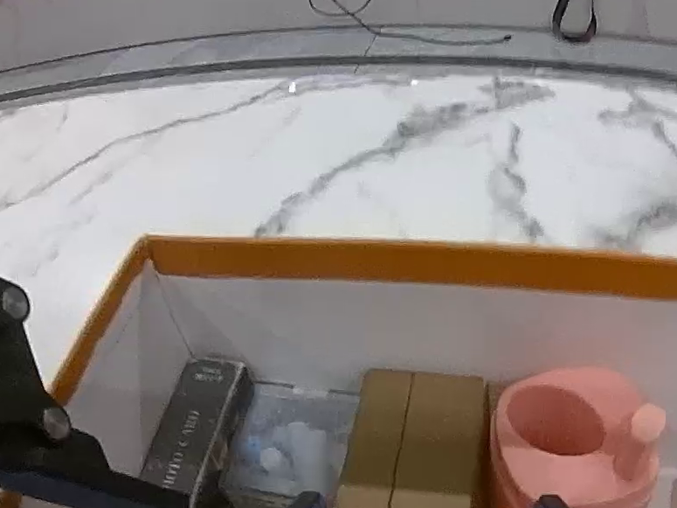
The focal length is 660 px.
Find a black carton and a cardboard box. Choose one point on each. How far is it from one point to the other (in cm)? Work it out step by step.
Black carton: pixel (191, 441), depth ≈ 21.4 cm
Cardboard box: pixel (411, 447), depth ≈ 21.1 cm
Difference in the image plane ≈ 7.6 cm
Depth difference = 21.4 - 21.1 = 0.3 cm
Total distance = sqrt(difference in the image plane^2 + depth difference^2) = sqrt(7.6^2 + 0.3^2) = 7.6 cm
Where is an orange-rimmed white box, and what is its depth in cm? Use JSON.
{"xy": [529, 274], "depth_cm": 19.4}
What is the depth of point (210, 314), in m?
0.221
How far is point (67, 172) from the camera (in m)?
0.455
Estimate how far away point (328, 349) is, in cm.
22.8
